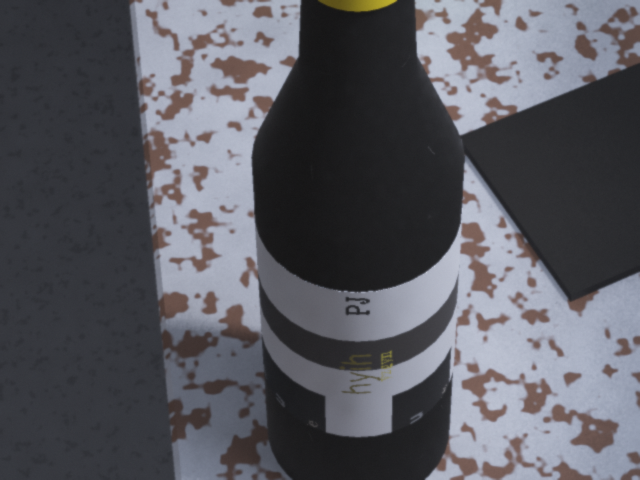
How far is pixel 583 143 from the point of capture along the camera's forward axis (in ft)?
2.710

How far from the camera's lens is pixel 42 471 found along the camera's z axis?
5.901 feet

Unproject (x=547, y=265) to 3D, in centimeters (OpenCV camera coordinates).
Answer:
(7.8, 0.9, 79.6)

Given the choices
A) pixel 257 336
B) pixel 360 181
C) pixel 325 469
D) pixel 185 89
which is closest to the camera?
pixel 360 181

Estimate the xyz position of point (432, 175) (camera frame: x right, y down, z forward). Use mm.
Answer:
(31, -18, 631)

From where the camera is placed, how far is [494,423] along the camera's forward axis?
0.760 meters

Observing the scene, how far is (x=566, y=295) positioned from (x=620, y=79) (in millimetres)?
98

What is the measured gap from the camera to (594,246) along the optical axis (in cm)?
79.8

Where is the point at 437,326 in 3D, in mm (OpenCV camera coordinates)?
(35, 25, 682)

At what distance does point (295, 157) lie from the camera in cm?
62.6

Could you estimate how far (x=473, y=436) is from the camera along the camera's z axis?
757 millimetres

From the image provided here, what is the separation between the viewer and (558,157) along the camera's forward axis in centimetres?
82.2

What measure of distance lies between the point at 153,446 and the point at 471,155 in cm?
102.2

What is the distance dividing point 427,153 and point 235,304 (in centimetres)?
17.9

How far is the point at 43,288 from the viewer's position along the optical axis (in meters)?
1.906

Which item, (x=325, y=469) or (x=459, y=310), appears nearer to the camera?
(x=325, y=469)

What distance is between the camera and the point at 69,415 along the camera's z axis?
1830 mm

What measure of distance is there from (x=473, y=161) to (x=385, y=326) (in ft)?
0.562

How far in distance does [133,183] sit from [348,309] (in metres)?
1.327

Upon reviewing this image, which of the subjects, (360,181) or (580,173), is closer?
(360,181)

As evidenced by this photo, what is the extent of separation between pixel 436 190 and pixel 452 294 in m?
0.057

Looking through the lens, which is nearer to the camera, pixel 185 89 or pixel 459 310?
pixel 459 310

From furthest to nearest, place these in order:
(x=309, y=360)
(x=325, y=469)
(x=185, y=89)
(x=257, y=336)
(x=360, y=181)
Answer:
(x=185, y=89), (x=257, y=336), (x=325, y=469), (x=309, y=360), (x=360, y=181)
